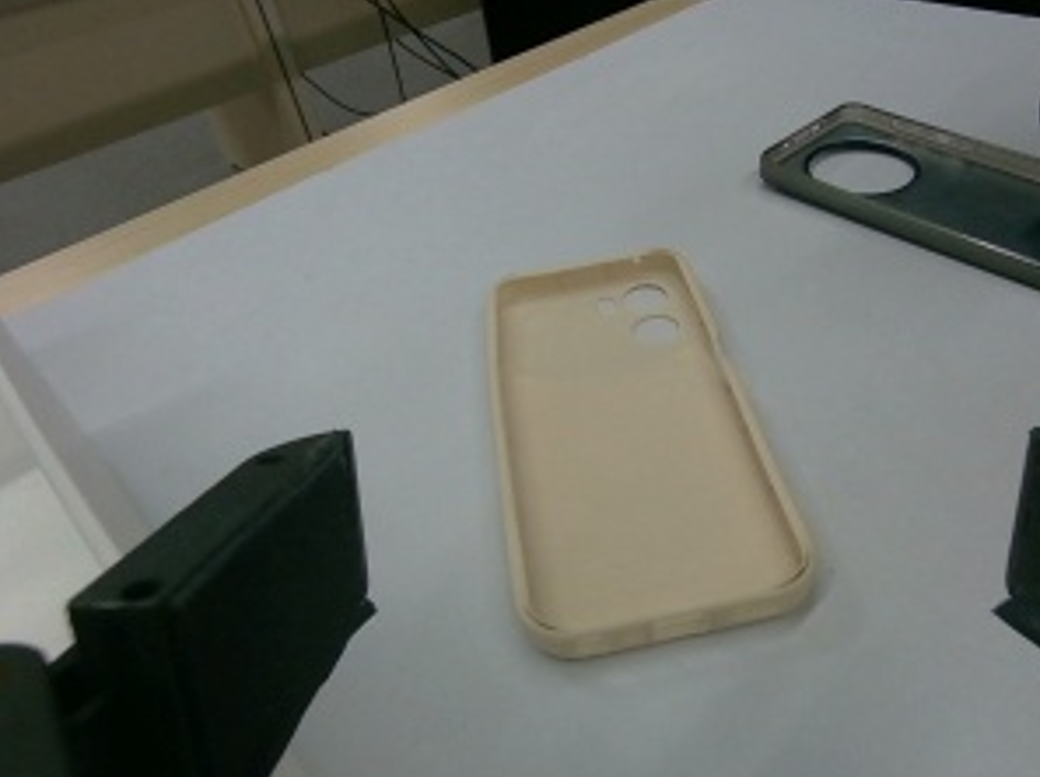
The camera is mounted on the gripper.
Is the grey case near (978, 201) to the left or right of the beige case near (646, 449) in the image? right
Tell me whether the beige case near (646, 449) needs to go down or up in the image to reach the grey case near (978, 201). up
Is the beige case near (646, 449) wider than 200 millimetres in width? No.
